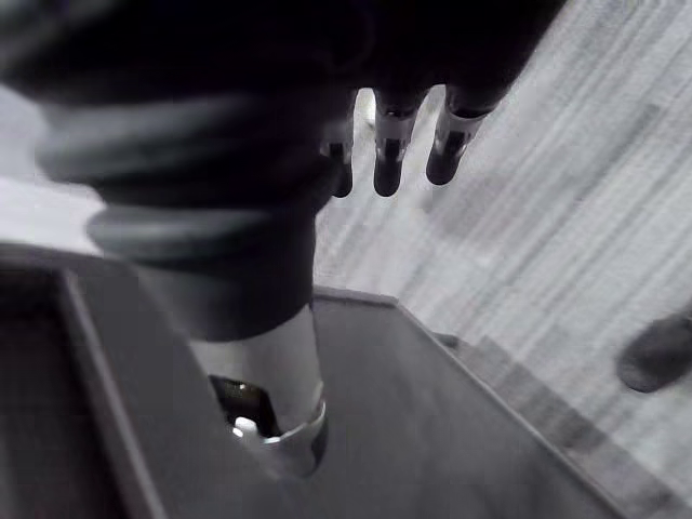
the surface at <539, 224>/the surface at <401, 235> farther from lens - The surface at <401, 235>
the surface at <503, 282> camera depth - 607 millimetres
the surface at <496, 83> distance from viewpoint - 77 millimetres
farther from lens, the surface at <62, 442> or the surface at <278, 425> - The surface at <62, 442>
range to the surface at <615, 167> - 525 millimetres
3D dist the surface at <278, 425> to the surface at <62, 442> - 92 millimetres
